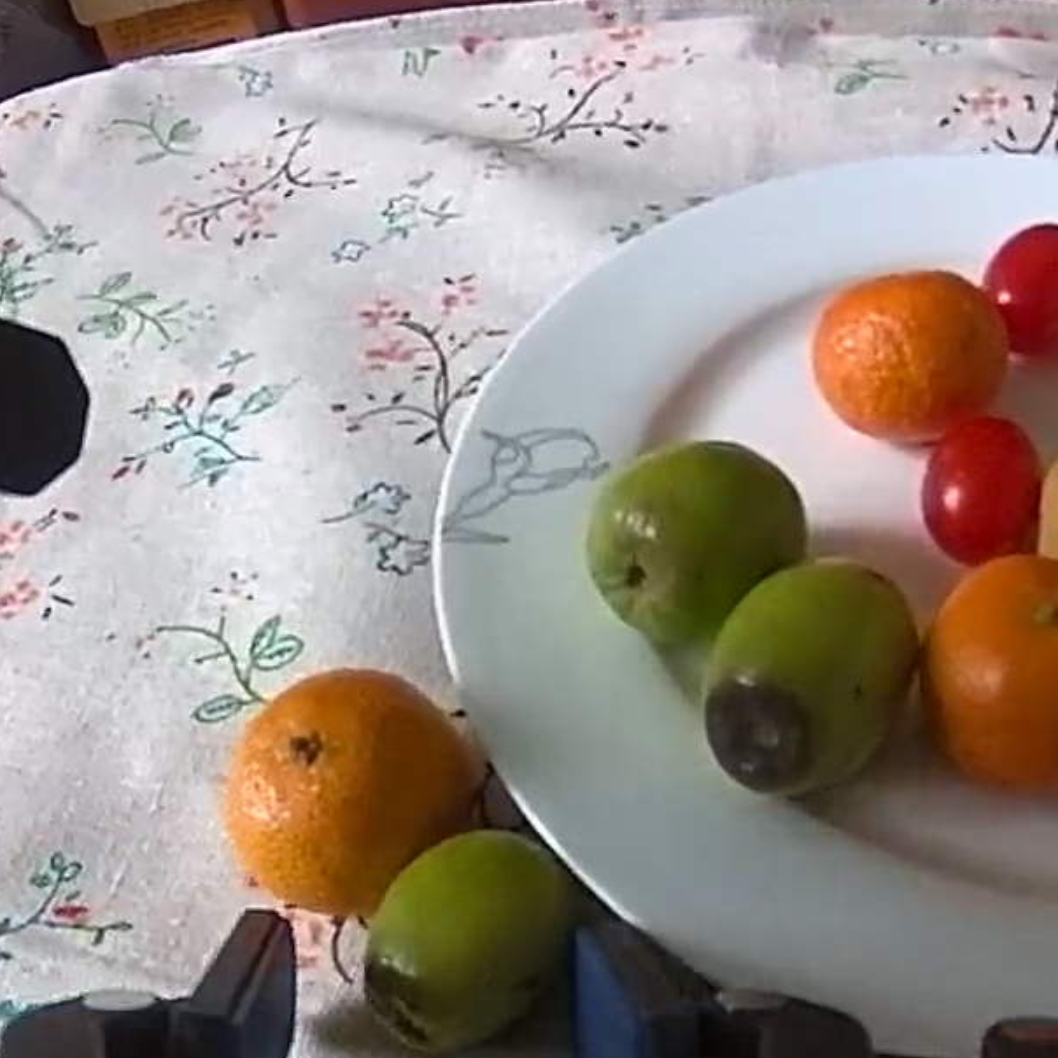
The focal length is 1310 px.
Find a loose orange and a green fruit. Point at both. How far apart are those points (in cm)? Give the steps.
Loose orange: at (351, 792), depth ≈ 16.9 cm
Green fruit: at (470, 936), depth ≈ 15.3 cm
Offset across the image ≈ 2.2 cm
Depth offset = 16.9 − 15.3 = 1.6 cm
Total distance = √(offset across the image² + depth offset²) = √(2.2² + 1.6²) = 2.7 cm
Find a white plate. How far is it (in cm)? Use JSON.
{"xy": [969, 950], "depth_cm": 14.8}
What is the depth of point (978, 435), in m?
0.191
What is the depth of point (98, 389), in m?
0.290
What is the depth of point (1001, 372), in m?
0.200
